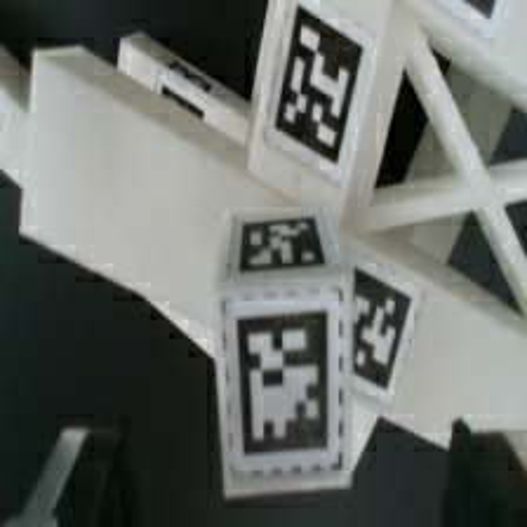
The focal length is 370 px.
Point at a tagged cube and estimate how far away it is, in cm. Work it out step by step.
Pixel: (283, 325)
Edge pixels: (217, 352), (349, 352)
Size in pixels = 349 − 217 = 132 px
Real size ≈ 2.9 cm
Depth = focal length × real size ÷ size in pixels = 370 × 2.9 ÷ 132 = 8.1 cm
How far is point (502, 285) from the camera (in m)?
0.229
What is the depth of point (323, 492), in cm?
24.9
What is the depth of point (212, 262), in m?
0.112
